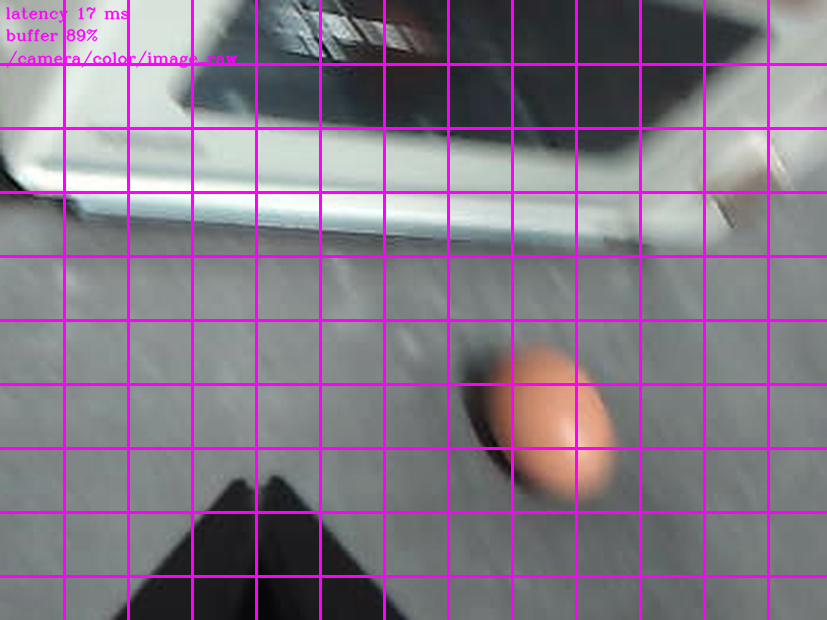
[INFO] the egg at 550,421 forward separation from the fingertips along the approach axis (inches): 10.3
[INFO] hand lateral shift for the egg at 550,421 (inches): 4.3 to the right
